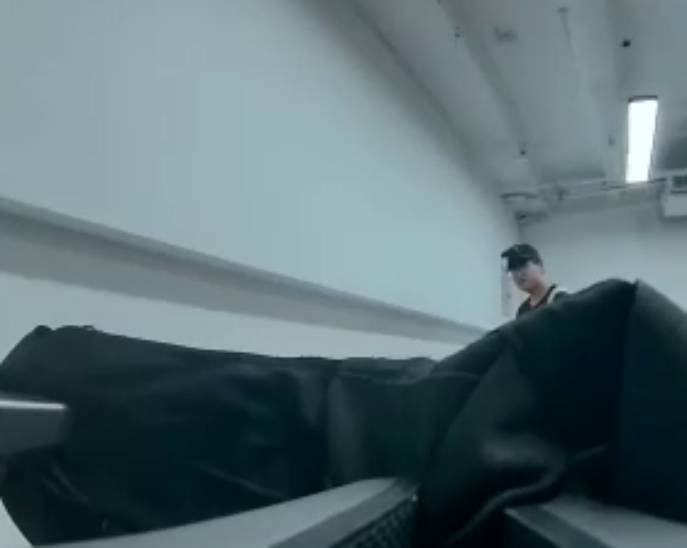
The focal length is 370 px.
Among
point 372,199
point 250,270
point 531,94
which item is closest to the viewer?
point 250,270

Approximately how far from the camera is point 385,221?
1.953 metres

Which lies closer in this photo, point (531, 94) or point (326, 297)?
point (326, 297)

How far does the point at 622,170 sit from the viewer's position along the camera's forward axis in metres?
2.802

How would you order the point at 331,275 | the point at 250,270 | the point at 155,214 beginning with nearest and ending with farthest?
1. the point at 155,214
2. the point at 250,270
3. the point at 331,275

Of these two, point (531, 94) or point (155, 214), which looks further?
point (531, 94)

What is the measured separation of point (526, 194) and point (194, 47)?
3.305 metres

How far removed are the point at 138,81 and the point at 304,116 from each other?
27.62 inches

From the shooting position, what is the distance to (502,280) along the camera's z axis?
3321mm

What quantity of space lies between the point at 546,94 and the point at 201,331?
2.786 meters

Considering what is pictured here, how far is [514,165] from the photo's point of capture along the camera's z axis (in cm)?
305.8

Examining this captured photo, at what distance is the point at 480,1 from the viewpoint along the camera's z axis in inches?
72.92

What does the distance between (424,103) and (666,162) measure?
250.3 cm

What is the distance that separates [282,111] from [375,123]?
655 mm

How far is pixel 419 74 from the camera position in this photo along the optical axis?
2333 mm

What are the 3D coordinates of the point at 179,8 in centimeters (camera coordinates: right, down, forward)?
(-60.3, -89.6, 113.9)

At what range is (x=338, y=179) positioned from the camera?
5.603 feet

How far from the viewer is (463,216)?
2.733 meters

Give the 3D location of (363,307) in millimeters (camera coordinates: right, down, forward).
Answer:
(98, 172, 1934)

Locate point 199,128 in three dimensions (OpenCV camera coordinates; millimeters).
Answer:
(-486, -474, 1204)

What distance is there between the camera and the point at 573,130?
2683 mm

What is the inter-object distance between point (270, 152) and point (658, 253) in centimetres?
379.4

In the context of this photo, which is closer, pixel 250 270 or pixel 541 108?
pixel 250 270
